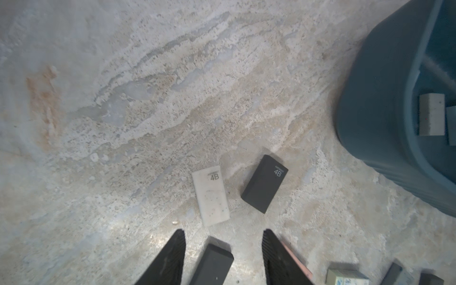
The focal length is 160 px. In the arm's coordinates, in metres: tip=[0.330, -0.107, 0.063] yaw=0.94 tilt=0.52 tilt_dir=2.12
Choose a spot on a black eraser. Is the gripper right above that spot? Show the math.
Black eraser: at (263, 185)
Going straight down, the gripper lands at: (214, 209)
Gap right in the picture ≈ 0.043 m
Gap up in the picture ≈ 0.017 m
Picture right, in the arm's axes = (cos(yaw), sin(yaw)) = (cos(0.94), sin(0.94)) = (0.590, 0.808)
Picture up, in the arm's axes = (-sin(yaw), cos(yaw)) = (-0.808, 0.590)
Move = gap right · picture right + gap up · picture up = 0.043 · (0.590, 0.808) + 0.017 · (-0.808, 0.590) = (0.012, 0.045) m
New position = tip + move = (0.330, -0.107) + (0.012, 0.045) = (0.342, -0.062) m
Length of the move = √(0.012² + 0.045²) = 0.047 m
Lined up (within 0.02 m)? 0.047 ≥ 0.02, so no
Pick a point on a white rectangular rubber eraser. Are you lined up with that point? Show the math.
White rectangular rubber eraser: at (208, 181)
Going straight down, the gripper lands at: (214, 209)
Gap right in the picture ≈ -0.006 m
Gap up in the picture ≈ 0.022 m
Picture right, in the arm's axes = (cos(yaw), sin(yaw)) = (cos(0.94), sin(0.94)) = (0.590, 0.808)
Picture up, in the arm's axes = (-sin(yaw), cos(yaw)) = (-0.808, 0.590)
Move = gap right · picture right + gap up · picture up = -0.006 · (0.590, 0.808) + 0.022 · (-0.808, 0.590) = (-0.021, 0.008) m
New position = tip + move = (0.330, -0.107) + (-0.021, 0.008) = (0.309, -0.099) m
Length of the move = √((-0.021)² + 0.008²) = 0.022 m
Lined up (within 0.02 m)? 0.022 ≥ 0.02, so no
